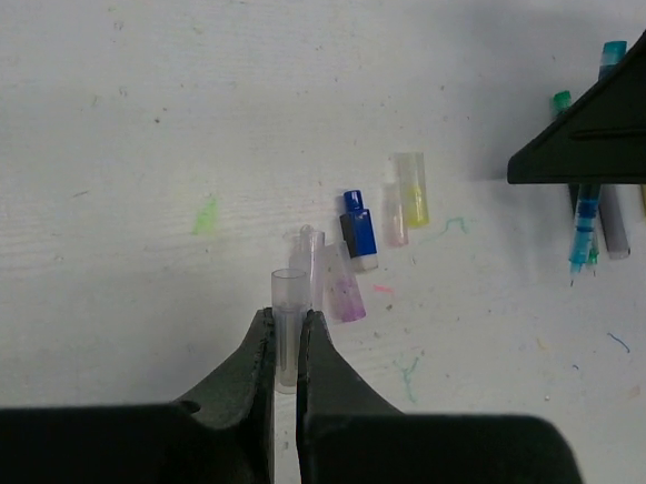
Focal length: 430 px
pixel (548,157) depth (from camera)	0.224 m.
greater camera distance (the white bench at (125,201), the pale pink cap at (395,210))	The pale pink cap.
greater camera distance (pixel (417,79), pixel (215,184))	Pixel (417,79).
measured distance the yellow cap at (413,190) to the pale pink cap at (395,210)	0.014 m.
the dark blue cap at (353,200) observed depth	0.216 m.
depth at pixel (222,46)	0.209 m.
3D distance between pixel (389,233) and the white bench at (125,201)	0.128 m.
distance pixel (111,47) to the dark blue cap at (353,200)	0.129 m.
